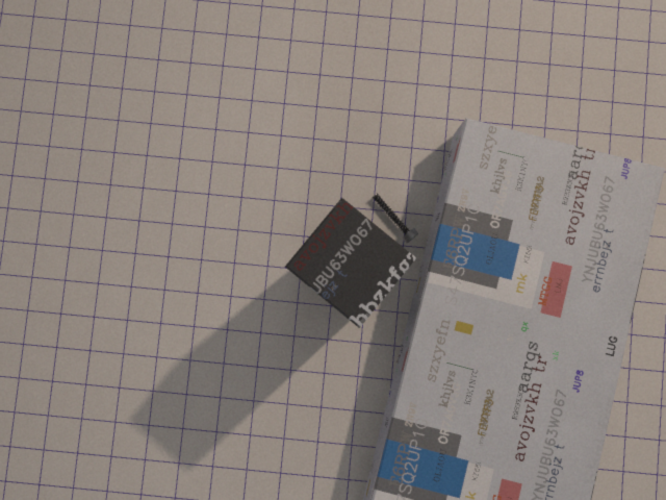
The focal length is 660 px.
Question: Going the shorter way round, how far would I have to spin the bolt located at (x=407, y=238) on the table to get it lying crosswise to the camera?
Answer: 49 degrees

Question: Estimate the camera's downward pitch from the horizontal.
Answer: 86 degrees

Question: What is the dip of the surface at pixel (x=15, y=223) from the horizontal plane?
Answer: 0 degrees

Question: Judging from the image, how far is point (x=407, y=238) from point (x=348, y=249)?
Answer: 4 in

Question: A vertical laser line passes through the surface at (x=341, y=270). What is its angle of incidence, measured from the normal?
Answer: 0 degrees

